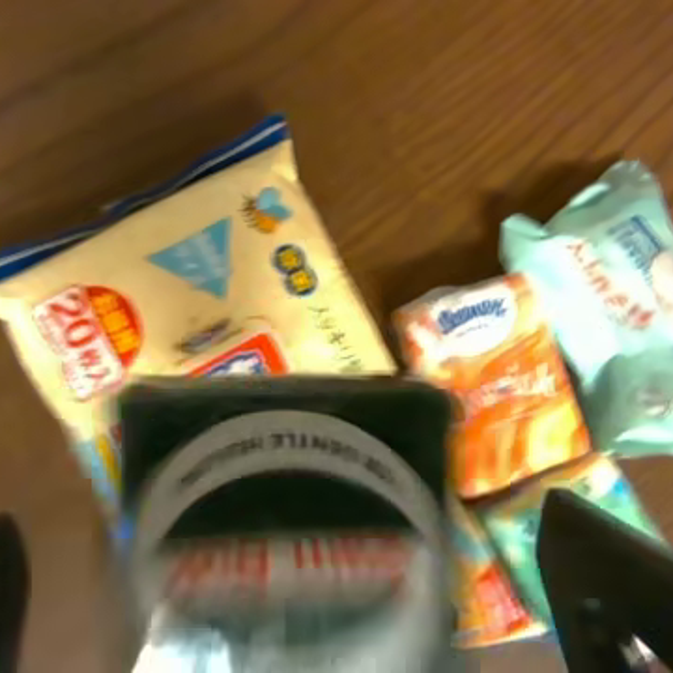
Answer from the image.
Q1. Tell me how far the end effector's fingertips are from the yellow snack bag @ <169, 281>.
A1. 13.0 cm

